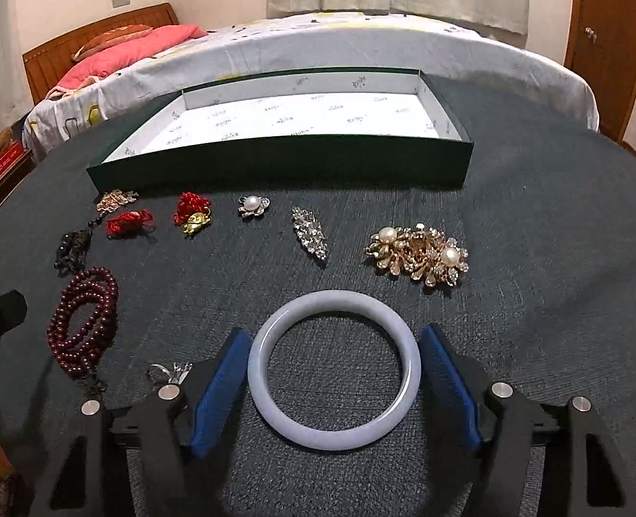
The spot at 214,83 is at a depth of 0.340 meters.
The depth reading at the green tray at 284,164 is 0.204 meters.
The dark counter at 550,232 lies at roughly 0.152 meters from the camera.
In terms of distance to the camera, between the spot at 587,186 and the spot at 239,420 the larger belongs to the spot at 587,186.
